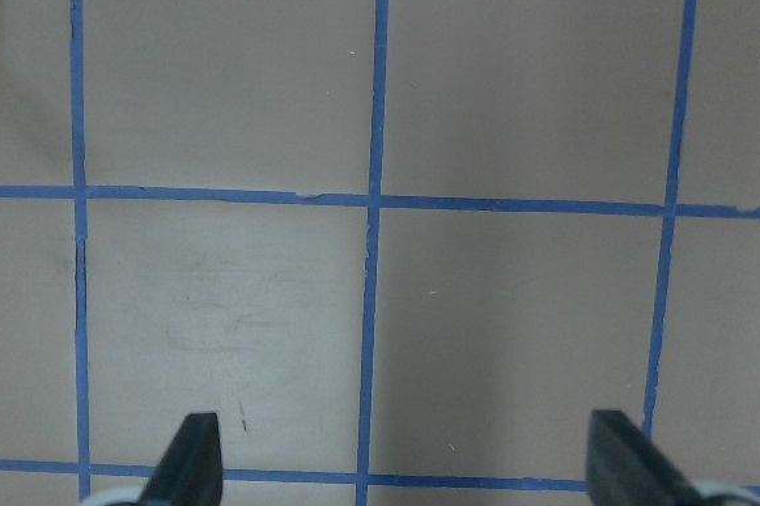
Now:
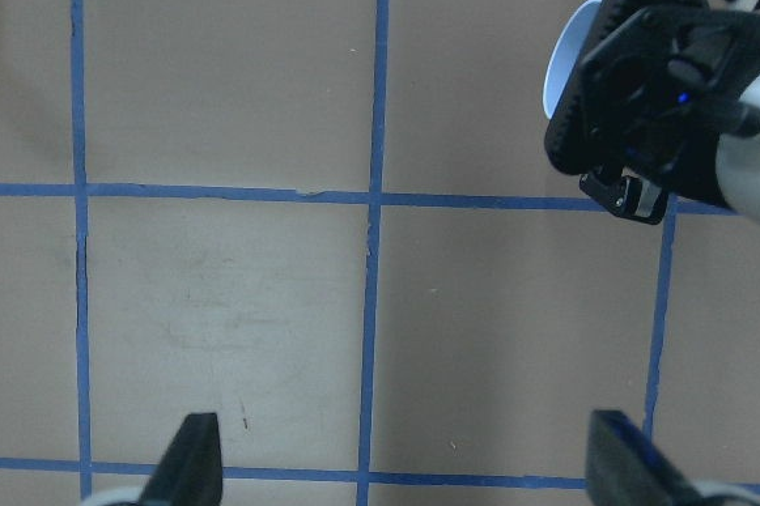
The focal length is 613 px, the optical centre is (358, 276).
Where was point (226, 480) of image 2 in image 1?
[226, 481]
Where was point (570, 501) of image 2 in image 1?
[570, 503]
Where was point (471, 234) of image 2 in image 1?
[470, 236]
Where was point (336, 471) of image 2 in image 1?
[335, 473]
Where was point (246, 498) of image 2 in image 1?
[245, 500]
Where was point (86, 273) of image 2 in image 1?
[86, 275]
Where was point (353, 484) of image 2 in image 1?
[352, 486]
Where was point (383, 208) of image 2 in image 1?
[382, 211]
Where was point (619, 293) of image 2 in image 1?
[618, 295]
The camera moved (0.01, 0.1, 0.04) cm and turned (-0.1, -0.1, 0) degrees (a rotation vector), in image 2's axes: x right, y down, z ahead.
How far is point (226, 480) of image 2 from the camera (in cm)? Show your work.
In image 1: (226, 481)
Lens distortion: small
Without the rotation = (226, 481) rotated by (0.1, 0.1, 0) degrees = (227, 480)
Disparity in x = 227 − 226 = 1 px, too small to triangulate
Depth by eye ≈ 52.8 cm
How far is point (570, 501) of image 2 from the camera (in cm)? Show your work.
In image 1: (570, 503)
Lens distortion: small
Without the rotation = (570, 503) rotated by (0.1, 0.1, 0) degrees = (571, 502)
Disparity in x = 571 − 570 = 1 px, too small to triangulate
Depth by eye ≈ 52.7 cm
